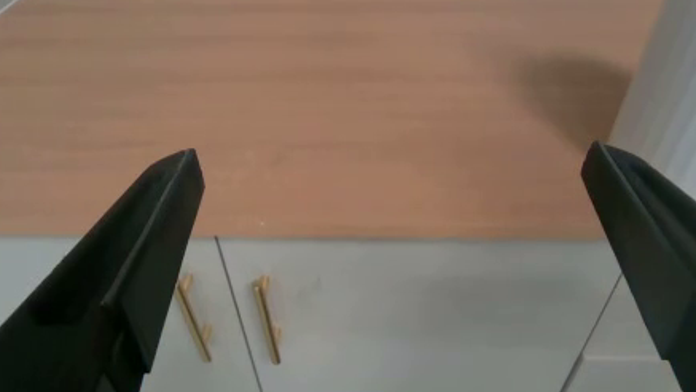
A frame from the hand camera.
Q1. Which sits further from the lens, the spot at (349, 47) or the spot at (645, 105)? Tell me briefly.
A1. The farther one is the spot at (349, 47).

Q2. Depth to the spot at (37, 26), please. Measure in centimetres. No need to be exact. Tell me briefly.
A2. Approximately 77 cm.

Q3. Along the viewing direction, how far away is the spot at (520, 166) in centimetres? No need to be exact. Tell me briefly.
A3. Approximately 51 cm.

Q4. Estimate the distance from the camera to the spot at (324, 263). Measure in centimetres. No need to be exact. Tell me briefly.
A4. Somewhere near 50 cm.

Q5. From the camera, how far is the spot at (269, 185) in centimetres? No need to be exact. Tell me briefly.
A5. Looks like 49 cm.

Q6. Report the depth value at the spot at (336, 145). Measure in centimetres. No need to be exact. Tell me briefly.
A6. It's about 54 cm away.

